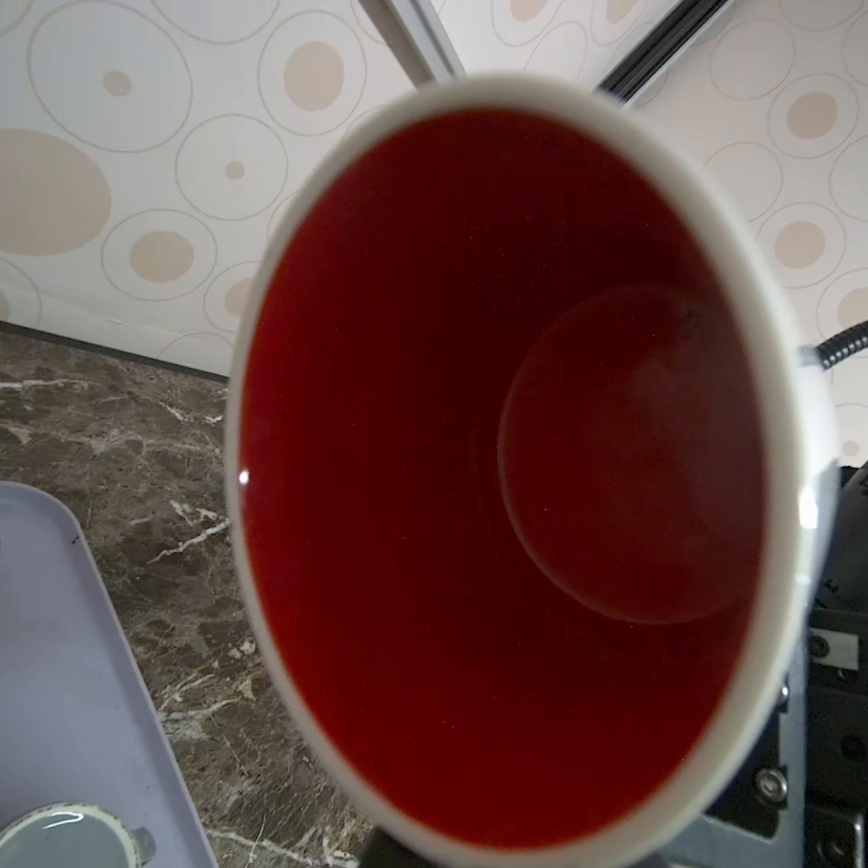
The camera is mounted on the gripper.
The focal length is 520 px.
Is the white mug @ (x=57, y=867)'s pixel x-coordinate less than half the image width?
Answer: yes
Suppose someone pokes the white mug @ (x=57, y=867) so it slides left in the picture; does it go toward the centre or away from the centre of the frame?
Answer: away from the centre
